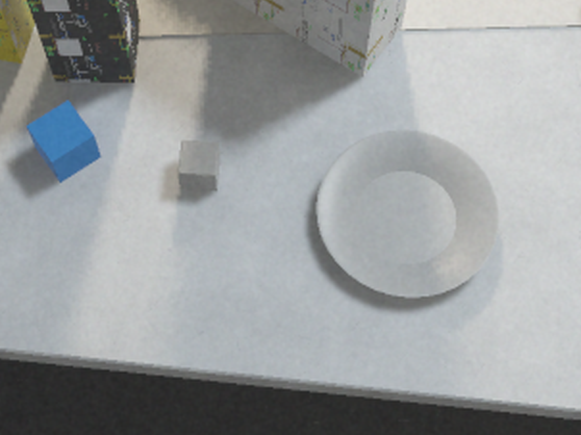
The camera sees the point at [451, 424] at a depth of 150.6 cm.
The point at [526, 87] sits 100.0 cm from the camera.
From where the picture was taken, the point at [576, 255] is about 94.0 cm away.
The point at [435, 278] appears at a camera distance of 91.7 cm.
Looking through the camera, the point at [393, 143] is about 96.2 cm away.
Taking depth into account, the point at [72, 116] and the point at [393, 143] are 27.4 cm apart.
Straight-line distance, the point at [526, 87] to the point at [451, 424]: 63.5 cm.
